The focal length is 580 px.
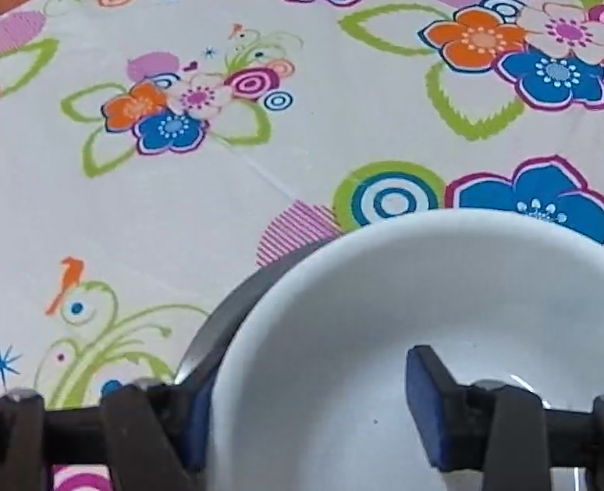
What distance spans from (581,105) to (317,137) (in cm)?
15.4

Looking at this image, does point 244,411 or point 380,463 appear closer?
point 244,411

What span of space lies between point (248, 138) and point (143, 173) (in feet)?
0.184

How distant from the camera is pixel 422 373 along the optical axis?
0.128 meters

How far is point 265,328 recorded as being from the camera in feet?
0.420

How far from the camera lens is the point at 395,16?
0.354 m

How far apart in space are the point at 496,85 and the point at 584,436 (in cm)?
25.9

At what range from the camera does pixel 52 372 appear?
0.718 ft

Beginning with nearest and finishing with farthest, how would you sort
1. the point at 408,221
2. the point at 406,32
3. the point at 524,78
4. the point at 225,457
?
the point at 225,457 < the point at 408,221 < the point at 524,78 < the point at 406,32

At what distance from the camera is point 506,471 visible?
7.2cm

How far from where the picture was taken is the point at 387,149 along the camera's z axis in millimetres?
282

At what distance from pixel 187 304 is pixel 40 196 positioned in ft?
0.350

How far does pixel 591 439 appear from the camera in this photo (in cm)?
8.9

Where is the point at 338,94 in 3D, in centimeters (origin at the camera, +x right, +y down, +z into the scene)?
(1.9, -8.2, 30.8)

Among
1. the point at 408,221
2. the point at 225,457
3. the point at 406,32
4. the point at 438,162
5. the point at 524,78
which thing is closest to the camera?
the point at 225,457

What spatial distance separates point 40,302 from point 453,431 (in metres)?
0.199

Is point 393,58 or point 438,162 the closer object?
point 438,162

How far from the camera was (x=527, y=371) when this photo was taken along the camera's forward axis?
0.156 metres

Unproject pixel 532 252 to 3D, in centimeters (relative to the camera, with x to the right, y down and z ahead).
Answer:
(5.8, 0.2, 13.9)

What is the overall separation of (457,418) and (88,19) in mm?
375

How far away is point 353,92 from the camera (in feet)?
1.012

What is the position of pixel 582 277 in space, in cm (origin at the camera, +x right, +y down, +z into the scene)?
(7.1, 0.9, 13.5)

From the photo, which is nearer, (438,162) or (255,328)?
(255,328)
